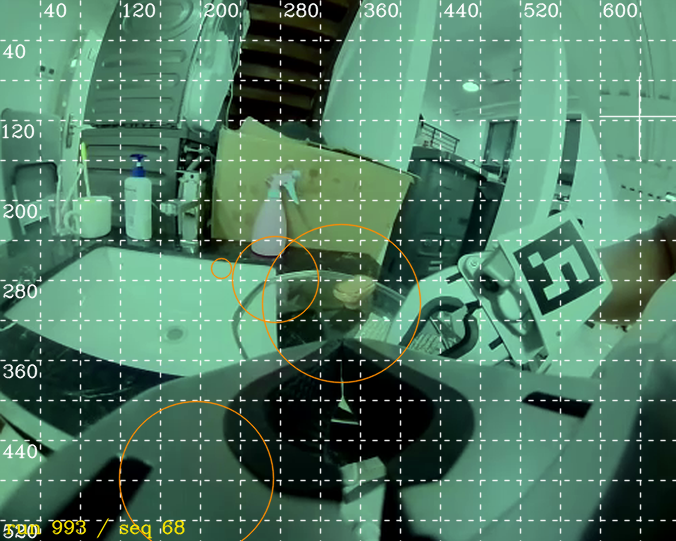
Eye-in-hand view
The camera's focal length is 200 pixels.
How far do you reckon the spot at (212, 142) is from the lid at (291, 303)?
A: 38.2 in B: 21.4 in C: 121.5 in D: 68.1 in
A: 38.2 in
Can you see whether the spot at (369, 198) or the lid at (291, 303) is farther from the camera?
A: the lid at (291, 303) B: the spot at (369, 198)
B: the spot at (369, 198)
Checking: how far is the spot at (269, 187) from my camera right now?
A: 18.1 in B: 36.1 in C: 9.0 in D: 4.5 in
A: 18.1 in
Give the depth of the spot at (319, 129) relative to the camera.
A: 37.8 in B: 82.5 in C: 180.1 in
B: 82.5 in
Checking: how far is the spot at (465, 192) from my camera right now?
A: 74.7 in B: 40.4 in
B: 40.4 in
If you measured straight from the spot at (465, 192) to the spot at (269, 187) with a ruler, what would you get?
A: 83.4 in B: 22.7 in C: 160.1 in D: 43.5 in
D: 43.5 in
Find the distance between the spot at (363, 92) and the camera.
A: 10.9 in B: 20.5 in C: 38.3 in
C: 38.3 in
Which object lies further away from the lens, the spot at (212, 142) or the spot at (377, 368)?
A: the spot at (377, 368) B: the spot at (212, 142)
B: the spot at (212, 142)
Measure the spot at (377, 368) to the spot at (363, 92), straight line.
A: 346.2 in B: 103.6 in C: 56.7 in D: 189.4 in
C: 56.7 in
